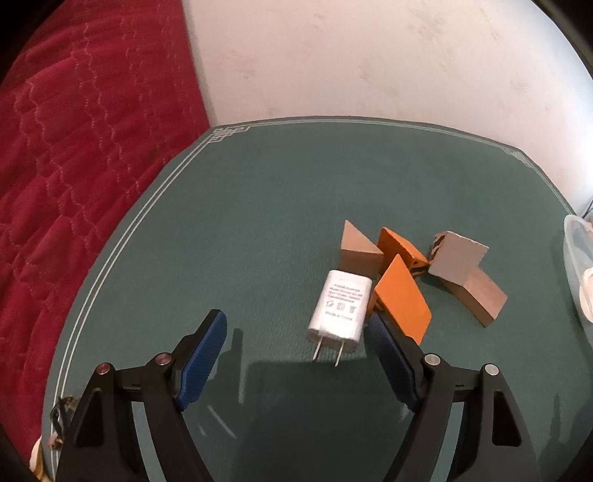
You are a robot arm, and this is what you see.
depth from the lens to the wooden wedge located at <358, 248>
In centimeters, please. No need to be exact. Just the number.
14
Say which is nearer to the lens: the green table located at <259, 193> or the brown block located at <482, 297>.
brown block
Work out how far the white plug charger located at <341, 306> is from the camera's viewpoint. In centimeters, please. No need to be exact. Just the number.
12
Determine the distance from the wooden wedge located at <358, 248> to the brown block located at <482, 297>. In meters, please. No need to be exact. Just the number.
0.10
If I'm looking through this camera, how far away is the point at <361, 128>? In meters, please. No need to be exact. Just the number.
0.35
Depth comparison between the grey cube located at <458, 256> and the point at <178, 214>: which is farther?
point at <178, 214>
